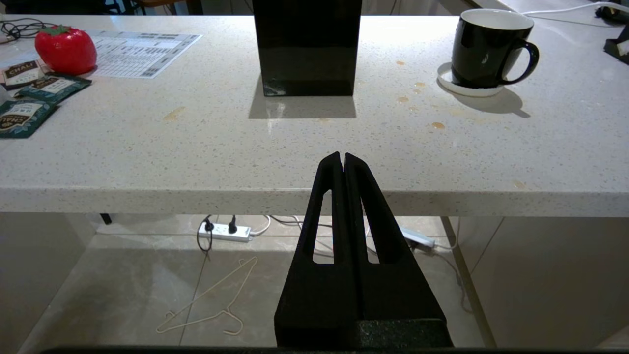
Checking the spot at pixel (305, 83) against the spot at pixel (192, 19), the farther from the camera turns out to be the spot at pixel (192, 19).
Checking the spot at pixel (40, 172) against the spot at pixel (138, 305), the farther from the camera turns out to be the spot at pixel (138, 305).
Checking the spot at pixel (69, 228) against the spot at pixel (210, 54), the farther from the camera turns out to be the spot at pixel (69, 228).
The picture puts the spot at pixel (408, 195) at a depth of 0.34 m.
A string stretched from the spot at pixel (408, 195) to the spot at pixel (69, 228) would measure 1.38 m.
The vector from the spot at pixel (192, 19) to the spot at pixel (138, 305) has a length of 0.97 m.
